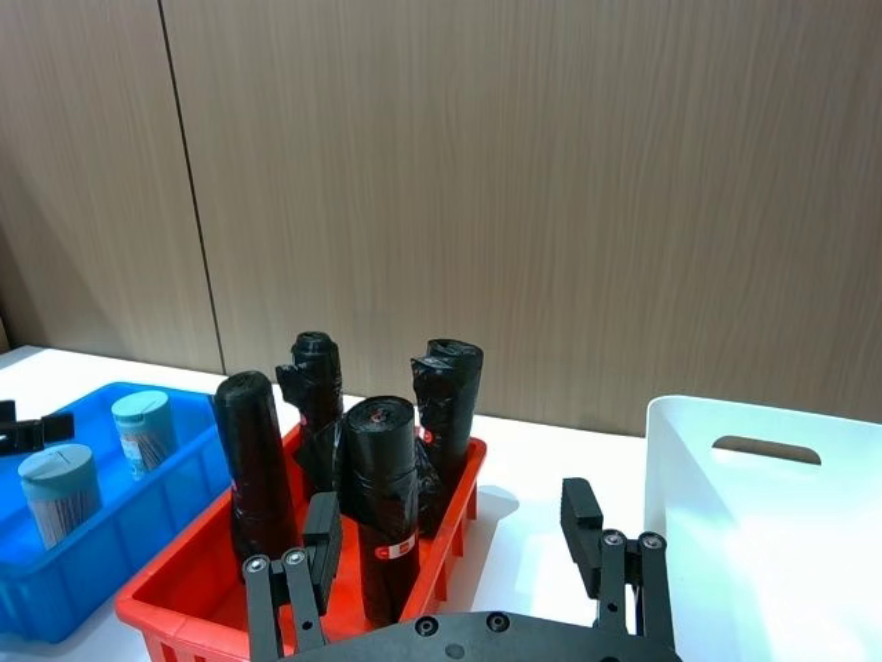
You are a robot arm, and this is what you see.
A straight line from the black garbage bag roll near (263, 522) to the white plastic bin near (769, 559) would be 0.403 metres long.
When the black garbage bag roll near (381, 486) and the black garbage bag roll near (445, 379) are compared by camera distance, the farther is the black garbage bag roll near (445, 379).
